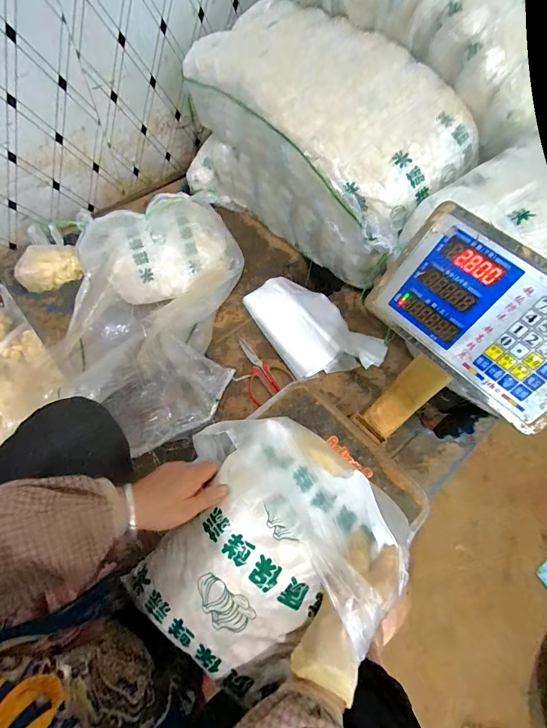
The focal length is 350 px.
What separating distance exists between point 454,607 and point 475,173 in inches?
31.96

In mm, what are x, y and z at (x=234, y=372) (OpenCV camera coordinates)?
(-78, 17, 697)

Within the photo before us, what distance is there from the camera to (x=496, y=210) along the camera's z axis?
537 millimetres

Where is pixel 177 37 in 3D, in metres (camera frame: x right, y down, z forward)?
(-0.236, -0.798, 0.851)

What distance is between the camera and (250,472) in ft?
1.38

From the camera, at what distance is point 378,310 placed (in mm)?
459

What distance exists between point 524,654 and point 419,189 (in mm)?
884

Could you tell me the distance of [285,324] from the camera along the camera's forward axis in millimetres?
761

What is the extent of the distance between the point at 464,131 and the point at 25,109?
2.935 feet

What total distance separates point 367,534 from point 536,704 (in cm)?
58.6

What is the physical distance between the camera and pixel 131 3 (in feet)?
2.45

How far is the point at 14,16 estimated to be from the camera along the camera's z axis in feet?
2.13

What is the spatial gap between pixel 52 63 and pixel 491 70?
0.85 meters

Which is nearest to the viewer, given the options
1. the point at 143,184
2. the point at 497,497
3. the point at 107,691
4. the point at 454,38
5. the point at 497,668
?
the point at 107,691

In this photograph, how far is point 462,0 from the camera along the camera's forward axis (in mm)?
545

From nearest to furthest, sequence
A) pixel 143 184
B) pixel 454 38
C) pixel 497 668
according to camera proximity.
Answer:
pixel 454 38
pixel 497 668
pixel 143 184

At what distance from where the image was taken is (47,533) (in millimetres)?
308

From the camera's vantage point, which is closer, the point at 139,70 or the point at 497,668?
the point at 497,668

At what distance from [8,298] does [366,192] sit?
839mm

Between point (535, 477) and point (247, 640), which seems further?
point (535, 477)

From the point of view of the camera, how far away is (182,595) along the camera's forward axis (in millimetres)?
382

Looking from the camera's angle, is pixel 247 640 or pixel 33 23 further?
pixel 33 23

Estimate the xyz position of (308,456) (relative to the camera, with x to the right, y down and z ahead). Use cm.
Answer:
(4.5, 12.1, 46.3)
